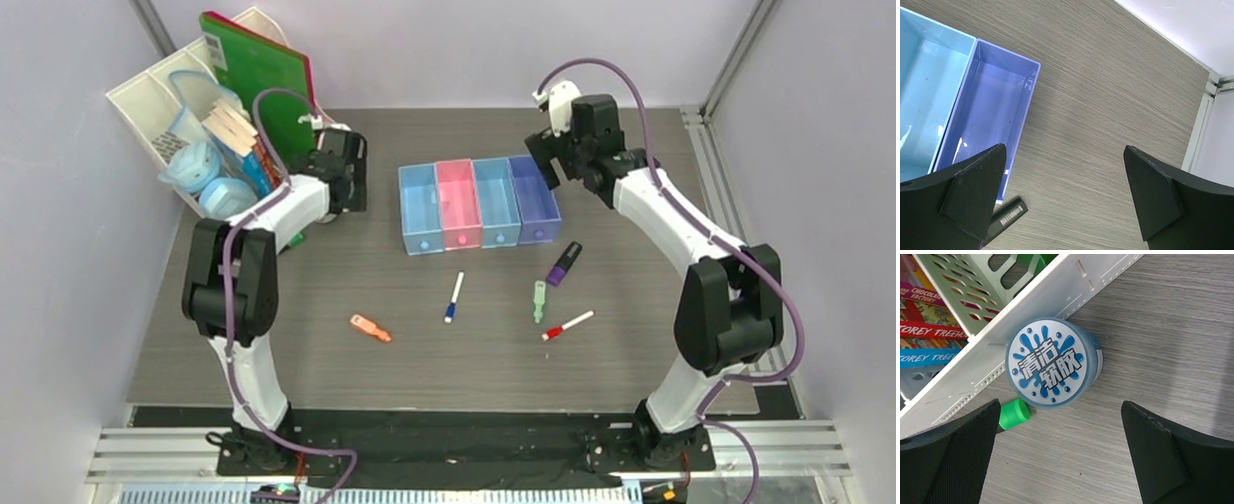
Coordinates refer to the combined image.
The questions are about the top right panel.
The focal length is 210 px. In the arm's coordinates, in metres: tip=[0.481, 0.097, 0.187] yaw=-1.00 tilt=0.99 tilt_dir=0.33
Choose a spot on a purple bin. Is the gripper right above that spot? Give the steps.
Purple bin: pixel (988, 112)
Going straight down, the gripper lands at: (1027, 144)
Error right in the image ≈ -0.056 m
Error up in the image ≈ 0.046 m
Image right, in the arm's axes = (cos(yaw), sin(yaw)) = (cos(-1.00), sin(-1.00)) = (0.540, -0.841)
Image up, in the arm's axes = (-sin(yaw), cos(yaw)) = (0.841, 0.540)
Move = error right × image right + error up × image up = -0.056 × (0.540, -0.841) + 0.046 × (0.841, 0.540) = (0.008, 0.072) m
New position = tip + move = (0.481, 0.097) + (0.008, 0.072) = (0.489, 0.169) m
Length of the move = √(0.008² + 0.072²) = 0.072 m
Lined up (within 0.02 m)? 0.072 ≥ 0.02, so no
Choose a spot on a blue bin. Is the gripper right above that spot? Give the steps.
Blue bin: pixel (926, 88)
Going straight down, the gripper lands at: (1027, 144)
Error right in the image ≈ -0.132 m
Error up in the image ≈ 0.072 m
Image right, in the arm's axes = (cos(yaw), sin(yaw)) = (cos(-1.00), sin(-1.00)) = (0.540, -0.841)
Image up, in the arm's axes = (-sin(yaw), cos(yaw)) = (0.841, 0.540)
Move = error right × image right + error up × image up = -0.132 × (0.540, -0.841) + 0.072 × (0.841, 0.540) = (-0.011, 0.150) m
New position = tip + move = (0.481, 0.097) + (-0.011, 0.150) = (0.470, 0.247) m
Length of the move = √((-0.011)² + 0.150²) = 0.150 m
Lined up (within 0.02 m)? 0.150 ≥ 0.02, so no
